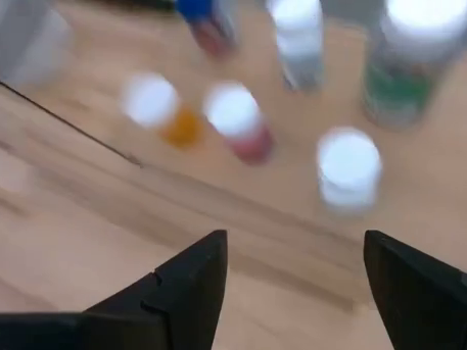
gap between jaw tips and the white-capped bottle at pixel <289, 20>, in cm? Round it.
21 cm.

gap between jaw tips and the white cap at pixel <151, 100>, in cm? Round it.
22 cm.

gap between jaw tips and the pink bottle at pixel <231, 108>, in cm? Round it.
16 cm.

